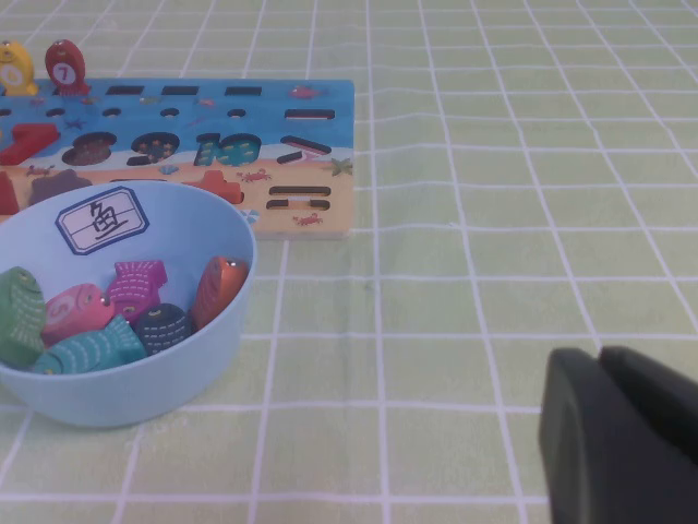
Would a 60 mm gap between the fingers be wide enough for the red peg?
(A) No
(B) Yes
Answer: B
To reach the bowl near (142, 388), which way would the board near (327, 131) need to slide across the image, right or left?
(A) right
(B) left
Answer: B
Find the board near (327, 131) in the image. Is the red peg to the right or left of it?
(A) left
(B) right
Answer: A
The red peg is staying where it is; to get the bowl near (142, 388) there, must it go farther from the camera or closer to it?
(A) farther
(B) closer
Answer: A
From the camera's point of view, does the bowl near (142, 388) need to move closer or farther to get to the board near (327, 131)?
(A) farther
(B) closer
Answer: A
Moving the red peg toward the bowl near (142, 388): up or down, as seen in the picture?
(A) down
(B) up
Answer: A
